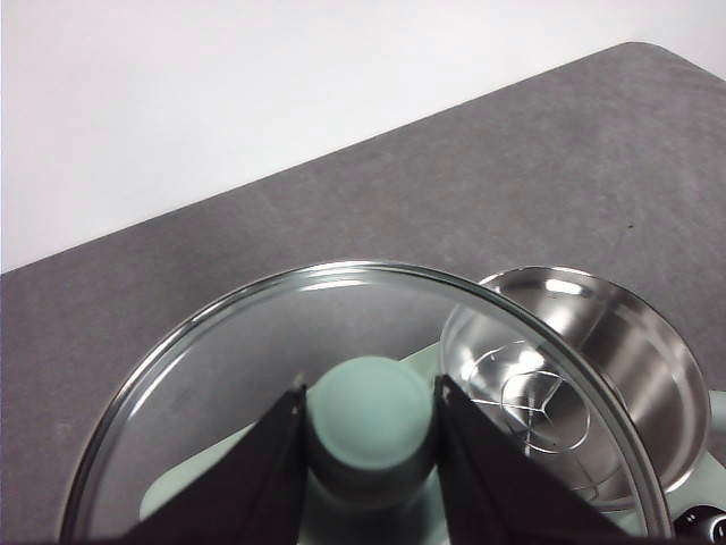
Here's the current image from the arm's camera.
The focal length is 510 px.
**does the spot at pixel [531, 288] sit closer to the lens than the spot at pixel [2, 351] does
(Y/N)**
Y

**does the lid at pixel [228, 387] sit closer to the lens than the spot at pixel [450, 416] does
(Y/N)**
N

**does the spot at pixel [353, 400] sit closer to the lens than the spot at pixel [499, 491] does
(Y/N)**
N

